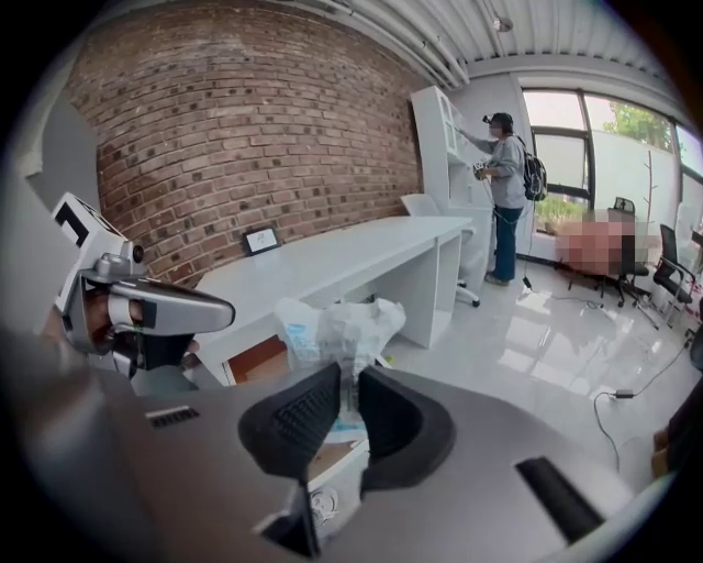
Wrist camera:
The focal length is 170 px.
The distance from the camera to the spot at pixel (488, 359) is 31.2 in.
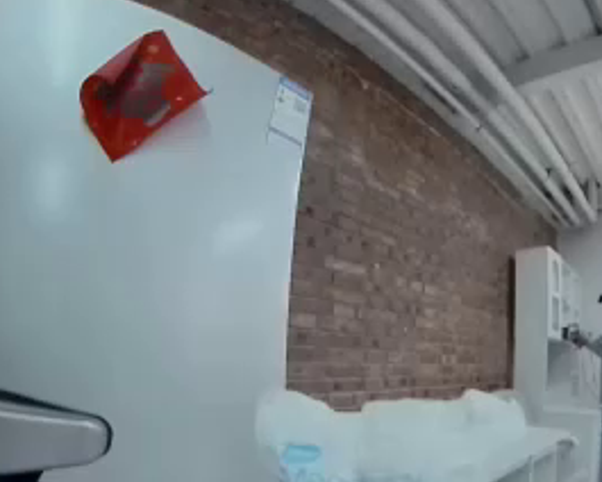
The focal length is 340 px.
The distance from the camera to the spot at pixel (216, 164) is 19.9 in.
